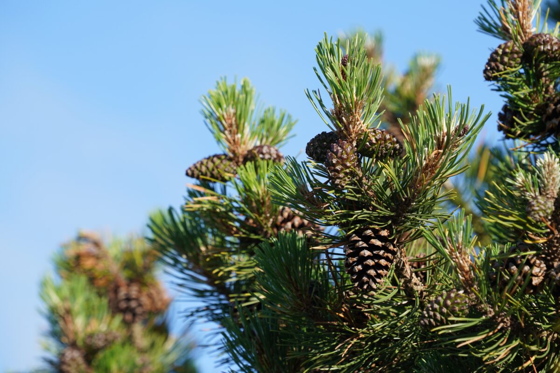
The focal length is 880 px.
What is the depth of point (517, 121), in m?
0.712
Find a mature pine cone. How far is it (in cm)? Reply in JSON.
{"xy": [369, 257], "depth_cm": 58.4}
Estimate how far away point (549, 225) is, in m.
0.560
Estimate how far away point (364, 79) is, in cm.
59.3
